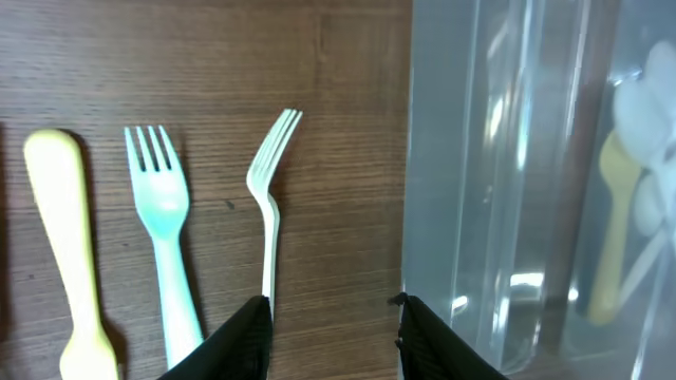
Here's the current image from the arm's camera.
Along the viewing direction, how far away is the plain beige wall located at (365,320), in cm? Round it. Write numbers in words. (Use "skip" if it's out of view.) skip
Tell me the distance from the viewpoint to pixel (454,263). In cm, please. Round it. Write numbers in words. twenty-three centimetres
Now determine: the container wall located at (476,158) or pixel (101,173), which is farther from the camera? (Use "skip" if it's out of view.) the container wall located at (476,158)
In terms of depth, which comes first from the camera: pixel (546,222) or the white fork? (Use "skip" if it's out of view.) the white fork
